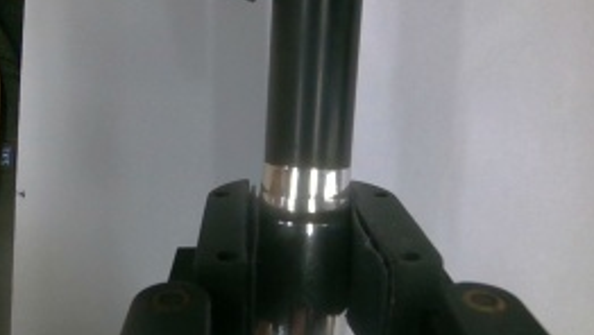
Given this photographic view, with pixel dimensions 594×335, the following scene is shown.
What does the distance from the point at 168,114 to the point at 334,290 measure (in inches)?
3.90

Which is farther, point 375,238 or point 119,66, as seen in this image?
point 119,66

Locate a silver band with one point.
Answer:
(307, 193)

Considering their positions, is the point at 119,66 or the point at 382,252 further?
the point at 119,66

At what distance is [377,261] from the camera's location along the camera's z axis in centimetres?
7.1

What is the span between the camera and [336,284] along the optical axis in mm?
81

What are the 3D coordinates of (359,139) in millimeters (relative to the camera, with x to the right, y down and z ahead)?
(20, -9, 162)

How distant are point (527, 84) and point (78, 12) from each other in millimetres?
146

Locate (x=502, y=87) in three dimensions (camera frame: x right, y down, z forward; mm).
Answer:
(64, -25, 163)

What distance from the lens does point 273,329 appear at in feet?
0.27

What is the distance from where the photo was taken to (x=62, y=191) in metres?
0.16

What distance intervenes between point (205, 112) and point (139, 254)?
5.2 centimetres

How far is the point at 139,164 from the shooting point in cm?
15.8

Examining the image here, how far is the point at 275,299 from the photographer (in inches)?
3.18

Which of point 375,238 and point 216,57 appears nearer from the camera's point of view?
point 375,238

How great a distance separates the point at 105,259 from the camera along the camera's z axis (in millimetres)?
158

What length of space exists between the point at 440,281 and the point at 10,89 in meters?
0.23

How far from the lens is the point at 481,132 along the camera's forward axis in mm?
163
